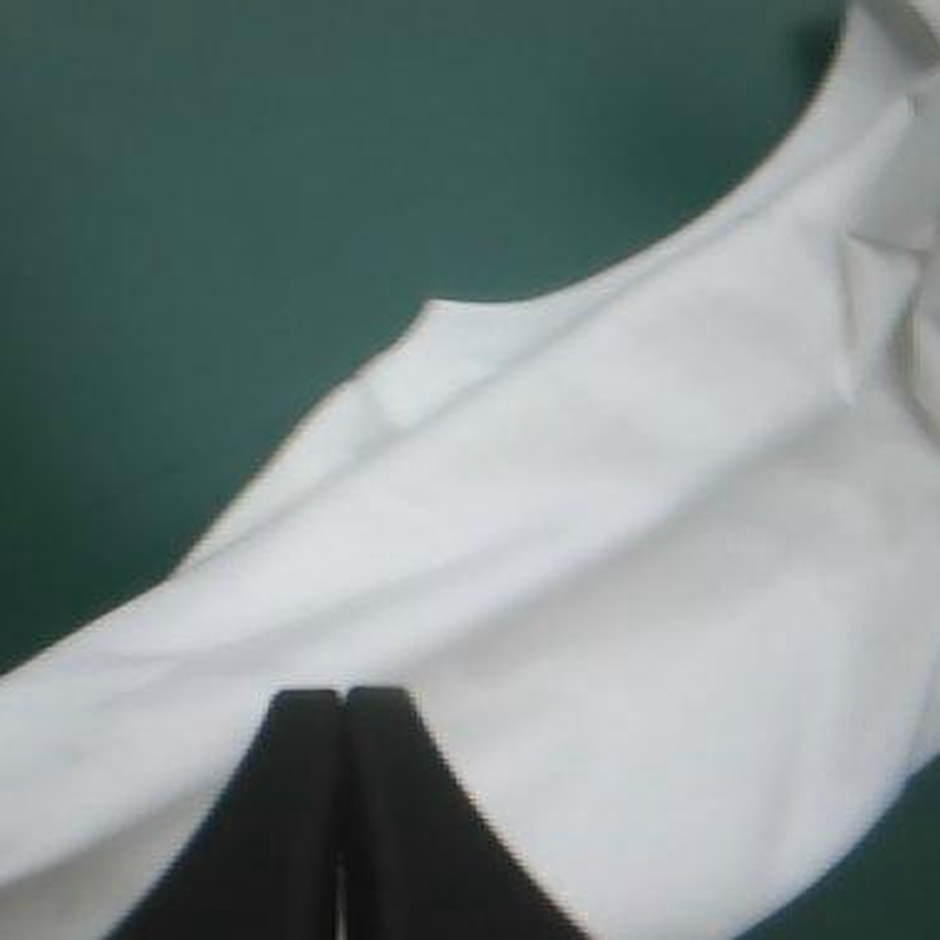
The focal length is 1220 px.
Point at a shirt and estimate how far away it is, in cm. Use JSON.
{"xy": [623, 561], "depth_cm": 27.2}
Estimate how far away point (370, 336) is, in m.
0.280
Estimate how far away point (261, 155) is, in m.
0.280
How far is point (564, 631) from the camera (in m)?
0.272
